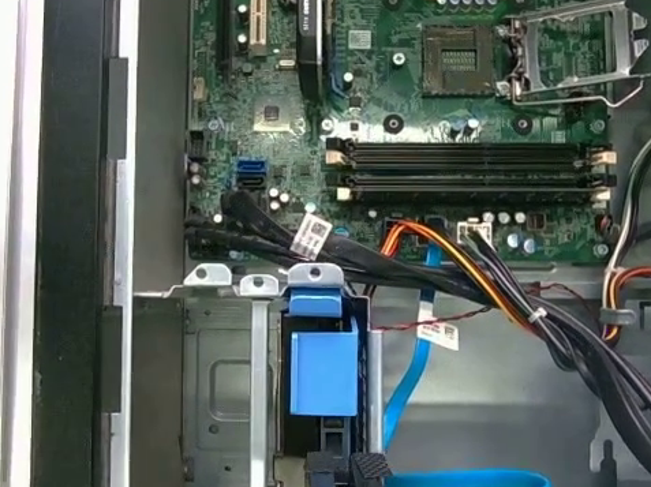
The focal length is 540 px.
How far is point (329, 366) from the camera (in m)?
0.170
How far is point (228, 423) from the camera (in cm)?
32.3
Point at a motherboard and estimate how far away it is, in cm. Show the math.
Position in the image: (355, 68)
Edges: (191, 100), (582, 100)
Span in pixels = 582 − 191 = 391 px
Physical span ≈ 22.1 cm
Depth = focal length × physical span / span in pixels = 540 × 22.1 / 391 = 30.5 cm
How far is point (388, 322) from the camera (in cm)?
32.3
